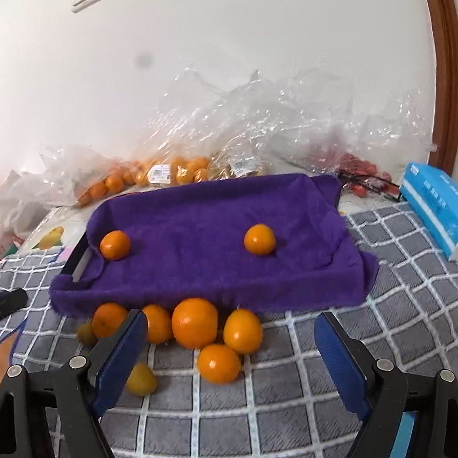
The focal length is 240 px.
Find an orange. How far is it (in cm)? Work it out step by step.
Location: (193, 320)
Opposite edges: (171, 323), (217, 323)
Span in the image = 217 - 171 = 46 px
Physical span ~ 3.7 cm
Distance = focal length * physical span / span in the image = 240 * 3.7 / 46 = 19.3 cm
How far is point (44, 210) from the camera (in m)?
0.534
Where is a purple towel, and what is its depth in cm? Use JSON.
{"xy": [187, 233], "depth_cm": 32.1}
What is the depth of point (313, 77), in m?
0.232
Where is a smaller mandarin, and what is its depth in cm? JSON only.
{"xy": [114, 244], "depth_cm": 28.3}
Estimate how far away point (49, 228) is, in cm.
40.6
